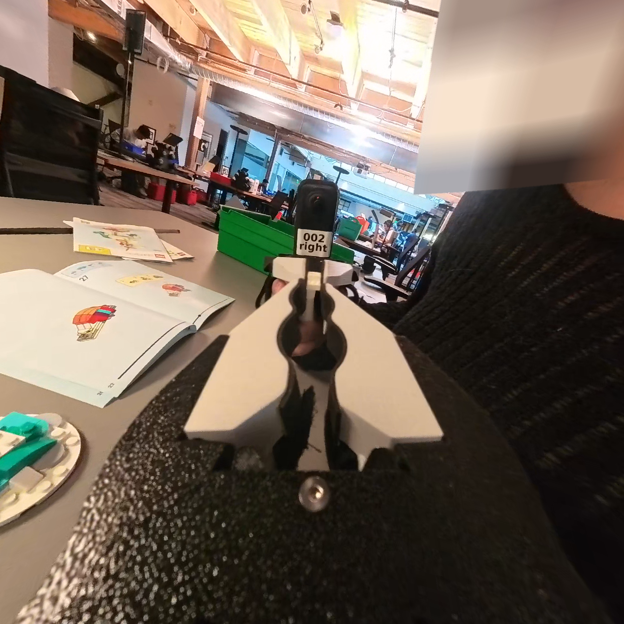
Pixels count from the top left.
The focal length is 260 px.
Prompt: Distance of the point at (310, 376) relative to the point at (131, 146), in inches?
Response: Taking depth into account, the point at (131, 146) and the point at (310, 376) are 191.8in apart.

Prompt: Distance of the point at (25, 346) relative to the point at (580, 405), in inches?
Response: Taking depth into account, the point at (580, 405) and the point at (25, 346) are 13.2in apart.

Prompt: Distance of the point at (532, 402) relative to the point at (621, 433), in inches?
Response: Taking depth into account, the point at (621, 433) and the point at (532, 402) are 1.2in apart.

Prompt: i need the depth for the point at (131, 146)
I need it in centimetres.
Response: The distance between the lens and the point at (131, 146) is 368.9cm.

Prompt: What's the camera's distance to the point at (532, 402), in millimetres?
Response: In camera coordinates, the point at (532, 402) has a depth of 126mm.

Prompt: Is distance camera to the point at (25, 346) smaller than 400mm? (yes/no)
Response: yes

